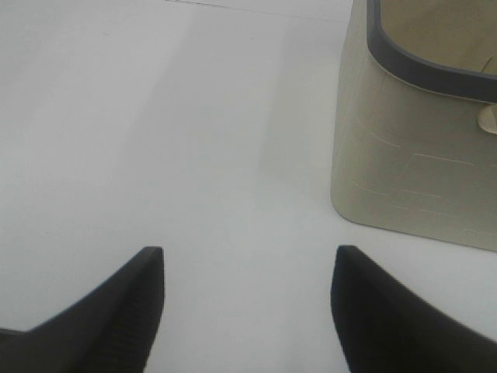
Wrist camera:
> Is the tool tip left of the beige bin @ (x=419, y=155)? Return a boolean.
true
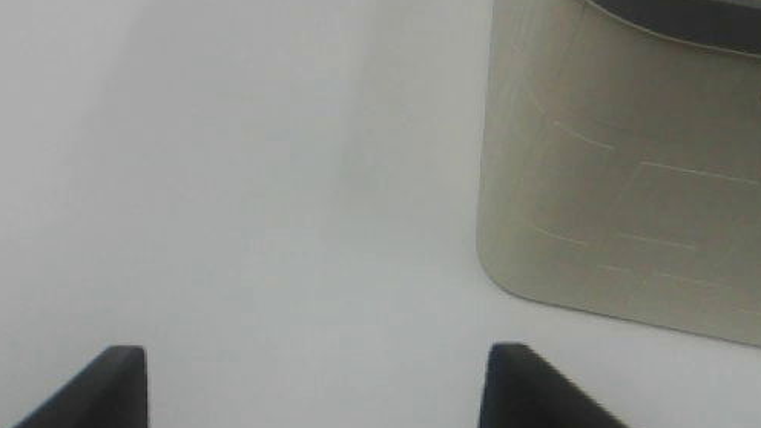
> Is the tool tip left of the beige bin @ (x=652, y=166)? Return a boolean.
true
